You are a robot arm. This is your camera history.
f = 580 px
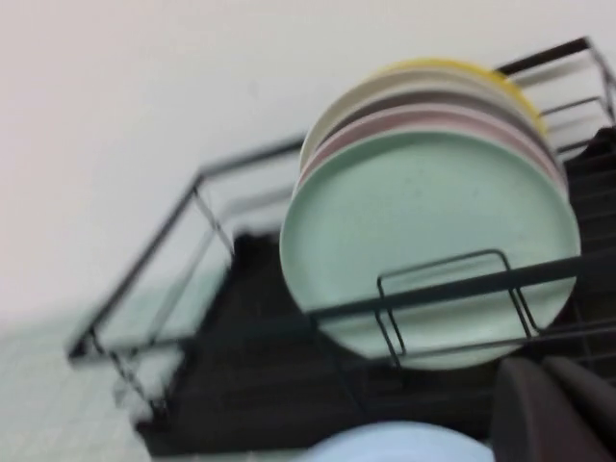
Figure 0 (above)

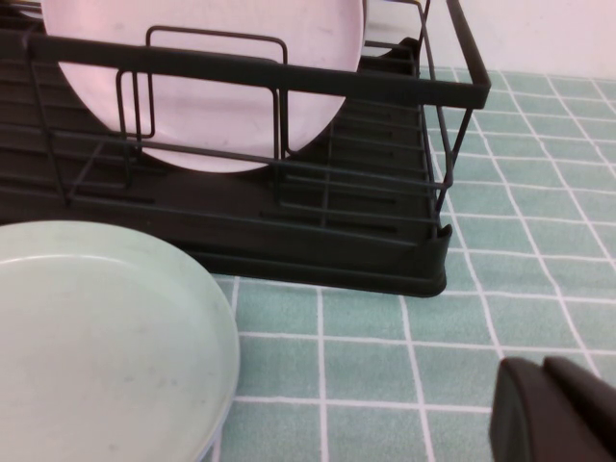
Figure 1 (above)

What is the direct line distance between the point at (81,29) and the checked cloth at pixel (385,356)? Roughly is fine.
271 millimetres
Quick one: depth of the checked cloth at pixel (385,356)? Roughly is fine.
318 millimetres
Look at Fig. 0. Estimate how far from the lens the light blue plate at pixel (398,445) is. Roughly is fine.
394 millimetres
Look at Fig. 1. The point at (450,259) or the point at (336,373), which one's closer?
the point at (336,373)
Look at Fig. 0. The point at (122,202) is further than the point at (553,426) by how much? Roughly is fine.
637 millimetres
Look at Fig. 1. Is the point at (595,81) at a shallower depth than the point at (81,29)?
no
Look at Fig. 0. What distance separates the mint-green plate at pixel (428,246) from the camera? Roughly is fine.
412 millimetres
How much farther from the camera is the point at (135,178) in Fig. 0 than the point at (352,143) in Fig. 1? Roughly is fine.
238 millimetres
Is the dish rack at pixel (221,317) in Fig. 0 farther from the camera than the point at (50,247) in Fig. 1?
yes
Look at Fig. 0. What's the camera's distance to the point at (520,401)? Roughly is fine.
97 millimetres
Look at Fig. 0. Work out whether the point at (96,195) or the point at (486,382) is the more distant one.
the point at (96,195)
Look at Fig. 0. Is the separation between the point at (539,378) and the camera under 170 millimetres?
yes
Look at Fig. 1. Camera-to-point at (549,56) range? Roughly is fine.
603 millimetres
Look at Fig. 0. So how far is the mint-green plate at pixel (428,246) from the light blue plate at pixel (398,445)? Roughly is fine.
137 millimetres
